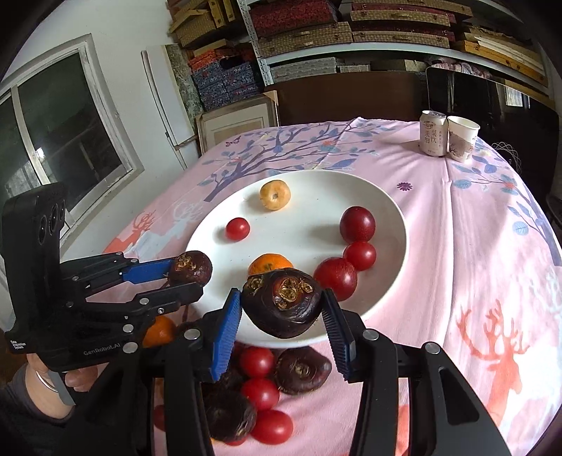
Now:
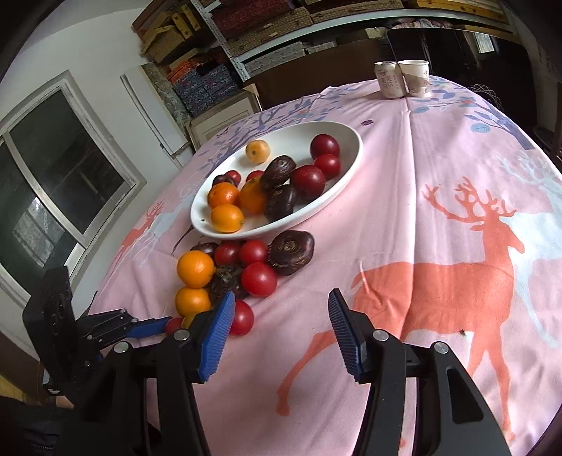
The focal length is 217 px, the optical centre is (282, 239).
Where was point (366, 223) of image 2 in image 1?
hidden
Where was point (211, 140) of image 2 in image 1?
[219, 146]
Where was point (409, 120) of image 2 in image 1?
[450, 196]
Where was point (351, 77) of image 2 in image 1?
[381, 108]
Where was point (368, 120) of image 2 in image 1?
[405, 183]
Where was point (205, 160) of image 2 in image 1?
[209, 173]
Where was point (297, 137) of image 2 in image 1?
[323, 187]
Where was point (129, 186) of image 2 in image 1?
[125, 170]
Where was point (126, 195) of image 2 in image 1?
[121, 179]
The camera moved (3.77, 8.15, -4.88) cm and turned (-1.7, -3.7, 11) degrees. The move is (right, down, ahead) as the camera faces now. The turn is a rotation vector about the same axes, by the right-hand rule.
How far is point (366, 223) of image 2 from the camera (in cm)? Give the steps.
Match in image 1: hidden, so can't triangulate
Depth ≈ 19.0 cm
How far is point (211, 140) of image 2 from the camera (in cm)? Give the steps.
Match in image 1: (219, 146)
Lens distortion: too large to triangulate
Depth ≈ 74.2 cm
